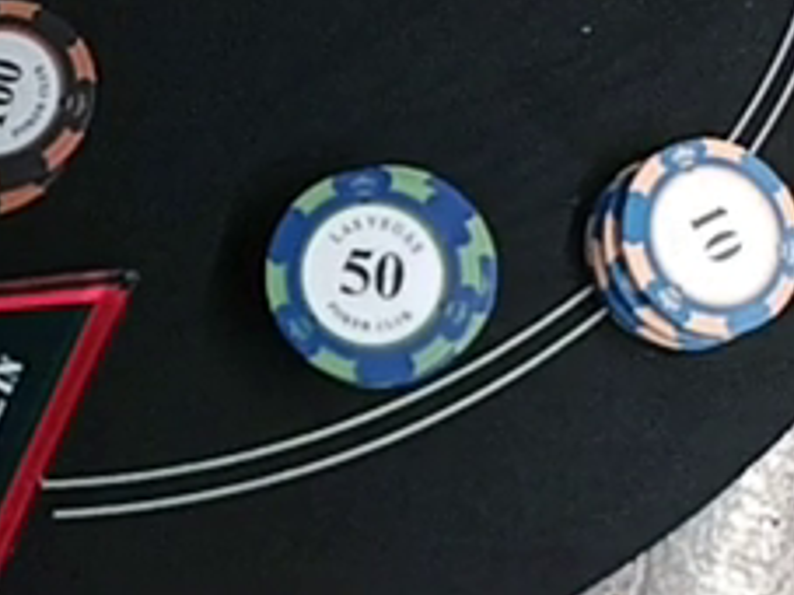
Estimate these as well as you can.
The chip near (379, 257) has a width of four centimetres.
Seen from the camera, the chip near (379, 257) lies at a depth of twenty-two centimetres.
